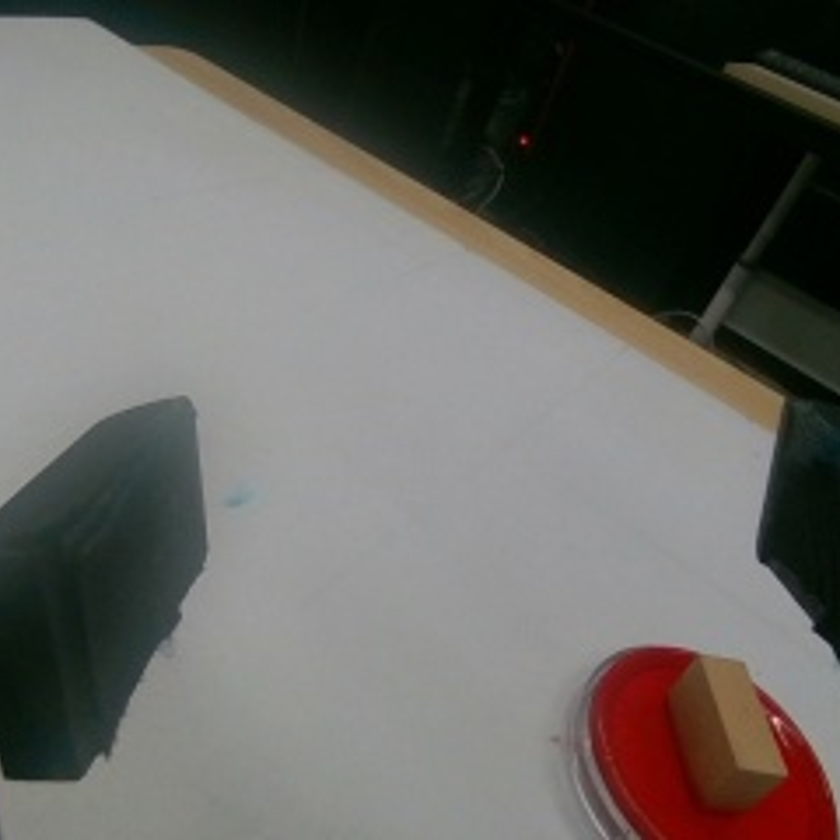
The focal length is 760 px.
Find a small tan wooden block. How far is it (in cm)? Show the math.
Location: (719, 719)
Edge pixels: (681, 748), (763, 717)
Size in the image = sqrt((763 - 681)**2 + (748 - 717)**2) = 88 px
True size ~ 2.5 cm
Depth = focal length * true size / size in the image = 760 * 2.5 / 88 = 21.6 cm
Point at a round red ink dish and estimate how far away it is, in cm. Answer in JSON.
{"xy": [631, 782], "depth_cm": 20.7}
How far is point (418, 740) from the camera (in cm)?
21.4
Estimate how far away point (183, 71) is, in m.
0.63
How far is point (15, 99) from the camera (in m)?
0.46
